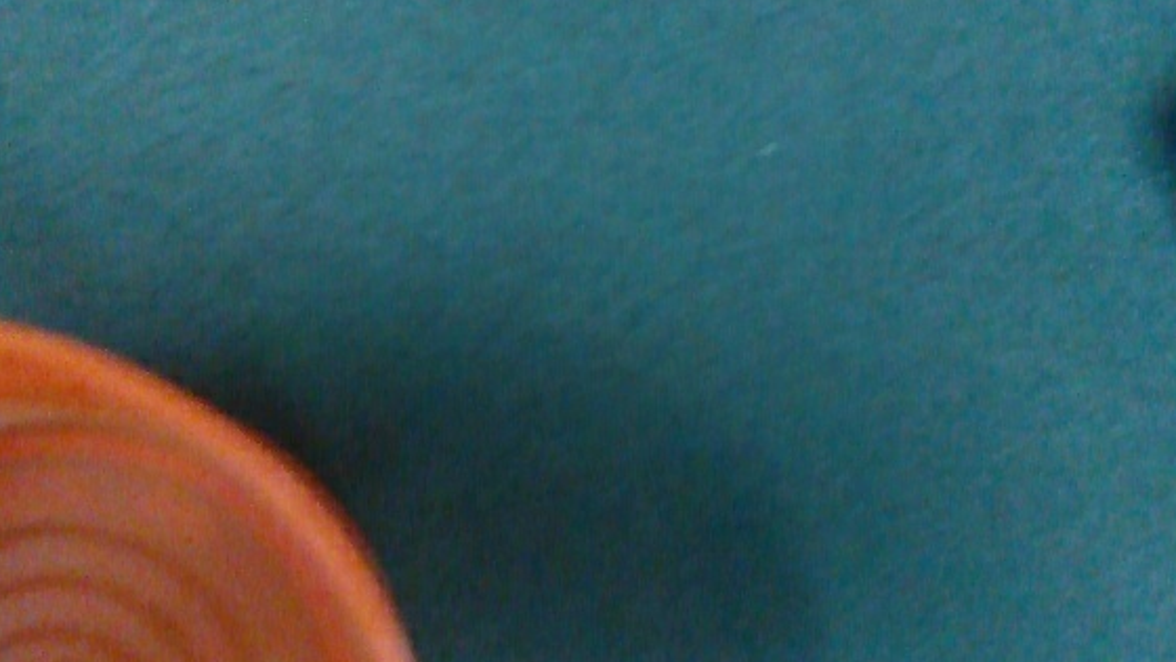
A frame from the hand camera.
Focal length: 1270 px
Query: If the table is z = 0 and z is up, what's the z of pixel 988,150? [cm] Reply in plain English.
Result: Its height is 0.0 cm.
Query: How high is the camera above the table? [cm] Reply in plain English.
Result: The camera is at 17.6 cm.
